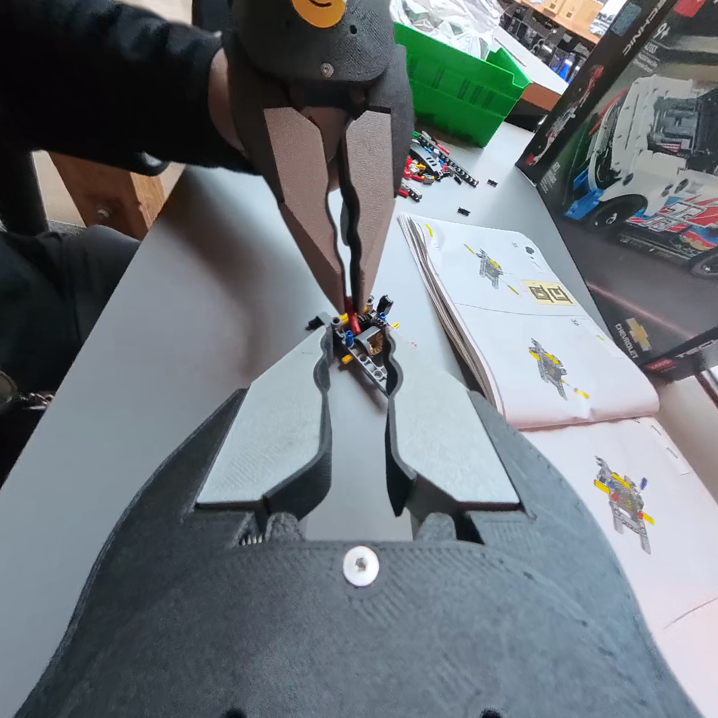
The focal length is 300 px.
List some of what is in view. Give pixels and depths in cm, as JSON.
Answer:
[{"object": "grey table", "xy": [186, 310], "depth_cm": 20.8}, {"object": "green bin", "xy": [458, 89], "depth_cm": 48.3}, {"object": "small grey Lego assembly", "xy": [365, 344], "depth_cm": 21.2}, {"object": "red axle", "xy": [351, 316], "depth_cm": 17.4}, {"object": "open instruction booklet", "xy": [524, 330], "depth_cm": 29.6}]

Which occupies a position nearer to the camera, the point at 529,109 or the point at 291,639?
the point at 291,639

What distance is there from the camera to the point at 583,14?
208.8 centimetres

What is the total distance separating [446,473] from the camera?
2.74 inches

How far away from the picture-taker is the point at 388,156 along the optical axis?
15.7 cm

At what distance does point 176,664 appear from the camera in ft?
0.13

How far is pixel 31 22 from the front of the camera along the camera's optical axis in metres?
0.20

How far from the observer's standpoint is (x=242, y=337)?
0.686ft

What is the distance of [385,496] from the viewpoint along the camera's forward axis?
17.9cm

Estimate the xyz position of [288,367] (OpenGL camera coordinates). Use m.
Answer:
(-0.024, -0.003, -0.105)

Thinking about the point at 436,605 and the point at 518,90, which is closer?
the point at 436,605

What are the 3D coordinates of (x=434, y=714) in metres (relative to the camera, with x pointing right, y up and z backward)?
(0.009, -0.043, -0.036)

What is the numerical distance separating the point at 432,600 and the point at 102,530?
162mm

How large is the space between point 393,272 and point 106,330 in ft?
0.75

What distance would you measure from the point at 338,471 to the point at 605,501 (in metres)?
0.20

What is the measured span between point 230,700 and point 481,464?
59 mm

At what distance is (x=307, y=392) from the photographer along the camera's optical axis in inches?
3.69

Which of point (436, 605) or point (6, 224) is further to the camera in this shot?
point (6, 224)
